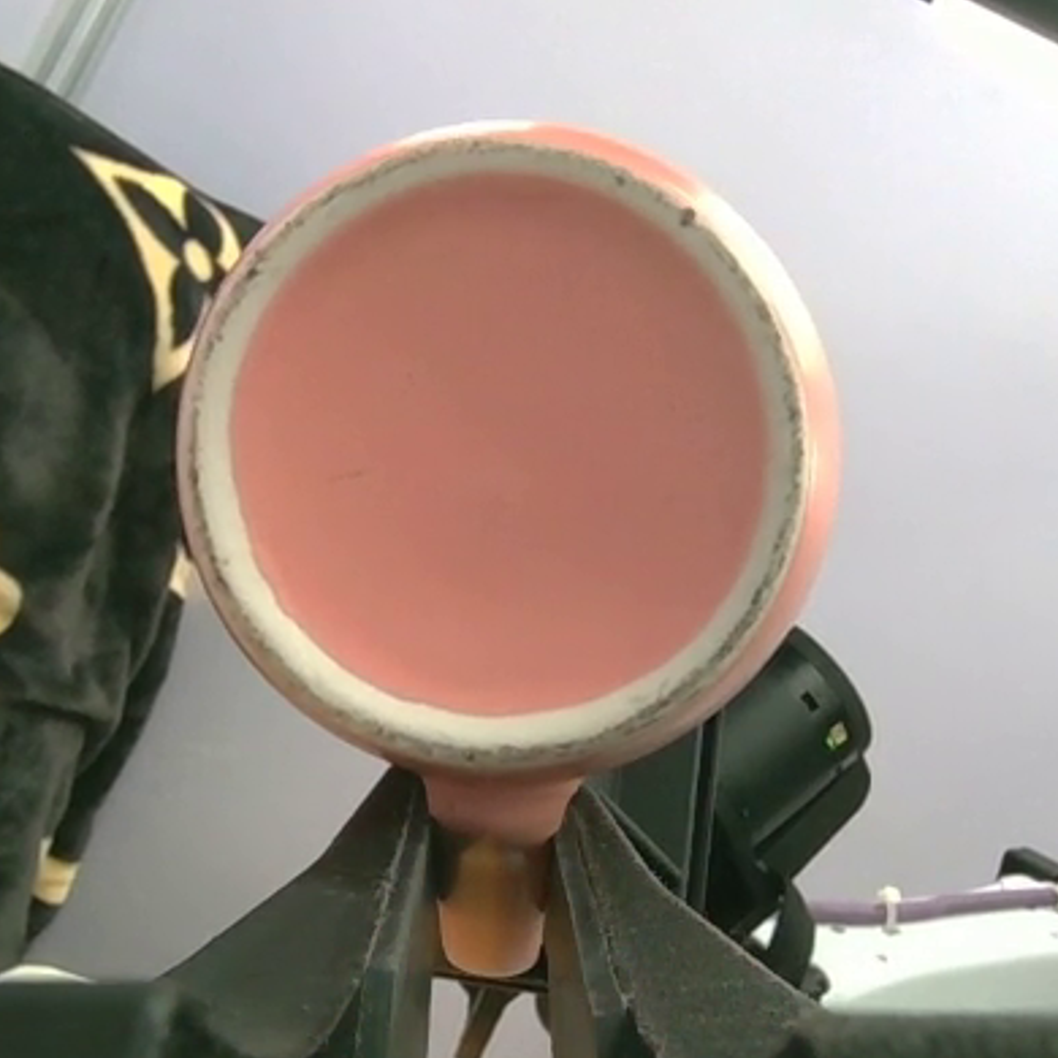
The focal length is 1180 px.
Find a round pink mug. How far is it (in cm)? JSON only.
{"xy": [508, 427], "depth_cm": 10.7}
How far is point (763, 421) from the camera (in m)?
0.104
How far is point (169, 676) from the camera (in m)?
0.837
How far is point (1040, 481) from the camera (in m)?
0.807
